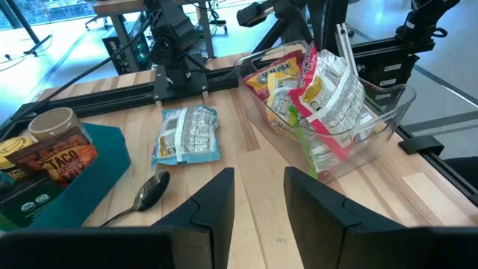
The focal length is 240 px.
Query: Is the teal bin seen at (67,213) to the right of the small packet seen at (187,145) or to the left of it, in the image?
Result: left
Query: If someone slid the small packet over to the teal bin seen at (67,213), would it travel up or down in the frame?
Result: down
